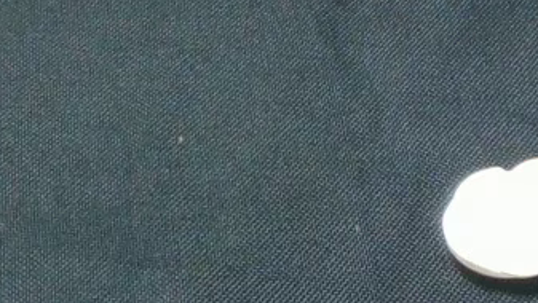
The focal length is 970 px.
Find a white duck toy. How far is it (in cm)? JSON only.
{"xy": [506, 217], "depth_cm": 35.6}
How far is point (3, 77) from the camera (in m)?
0.423
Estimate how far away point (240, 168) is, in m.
0.401
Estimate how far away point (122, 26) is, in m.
0.438
